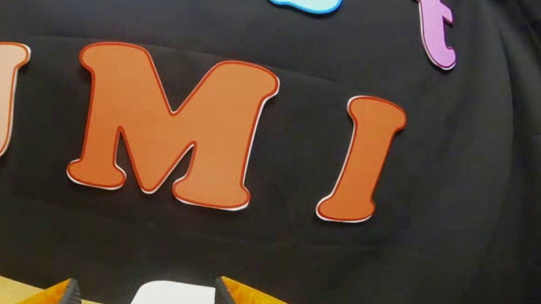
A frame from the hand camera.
1. Depth of pixel column 152, row 182 from the viewer? In millimeters, please.
500
2. At what distance from the camera does pixel column 25, row 47 appear? In millimeters, please.
390
3. Say the depth of pixel column 47, row 141. In millimeters, please.
437
